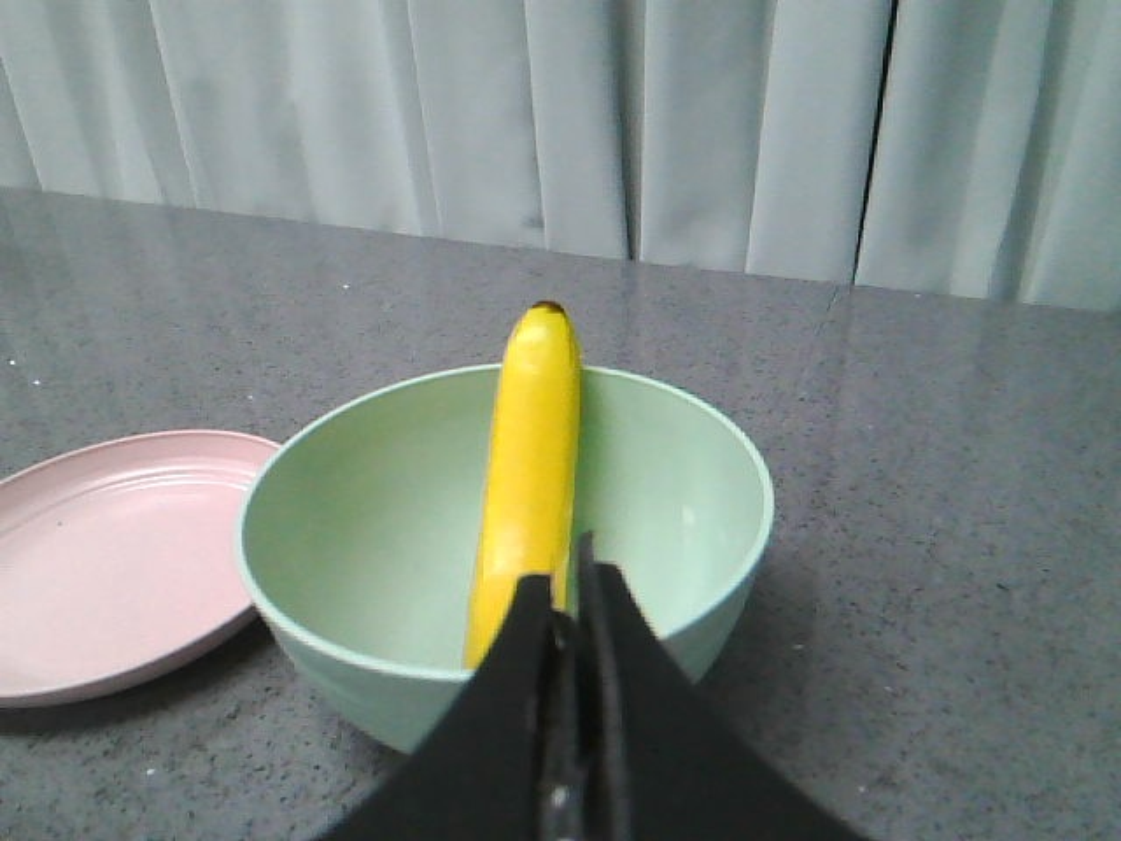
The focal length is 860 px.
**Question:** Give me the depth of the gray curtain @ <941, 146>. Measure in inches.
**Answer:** 25.9 inches

